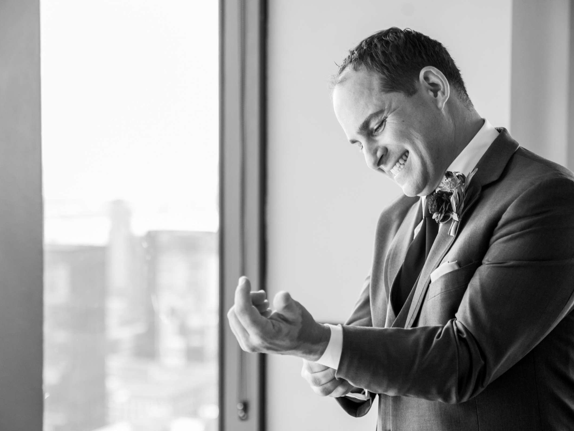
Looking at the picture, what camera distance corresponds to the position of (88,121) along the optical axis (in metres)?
2.01

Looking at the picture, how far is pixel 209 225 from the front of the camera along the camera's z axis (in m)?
2.36

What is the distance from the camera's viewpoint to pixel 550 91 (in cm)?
231

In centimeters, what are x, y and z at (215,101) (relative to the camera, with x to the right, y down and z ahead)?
(-30, -47, 235)

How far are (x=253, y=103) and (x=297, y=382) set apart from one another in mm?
1140

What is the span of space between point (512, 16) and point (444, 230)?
3.46ft

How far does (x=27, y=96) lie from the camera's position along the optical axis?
5.20 feet

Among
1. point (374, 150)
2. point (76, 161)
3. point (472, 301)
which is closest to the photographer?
point (472, 301)

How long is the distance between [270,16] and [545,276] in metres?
1.71

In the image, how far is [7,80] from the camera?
156 centimetres

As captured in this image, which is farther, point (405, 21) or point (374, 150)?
point (405, 21)

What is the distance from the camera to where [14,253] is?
1583mm

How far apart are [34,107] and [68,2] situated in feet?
1.74

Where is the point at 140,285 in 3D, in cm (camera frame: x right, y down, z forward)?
(-58, 28, 227)

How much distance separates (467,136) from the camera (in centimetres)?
127

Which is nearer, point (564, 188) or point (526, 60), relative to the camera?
point (564, 188)

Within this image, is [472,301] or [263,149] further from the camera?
[263,149]

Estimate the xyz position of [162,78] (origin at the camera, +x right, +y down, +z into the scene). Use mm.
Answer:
(-494, -546, 2272)

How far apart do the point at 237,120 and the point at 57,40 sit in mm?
726

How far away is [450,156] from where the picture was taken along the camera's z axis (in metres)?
1.26

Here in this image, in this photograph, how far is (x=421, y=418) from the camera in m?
1.13

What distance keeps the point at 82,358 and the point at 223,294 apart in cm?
57

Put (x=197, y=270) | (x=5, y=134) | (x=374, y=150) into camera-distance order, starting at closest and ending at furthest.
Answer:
(x=374, y=150)
(x=5, y=134)
(x=197, y=270)
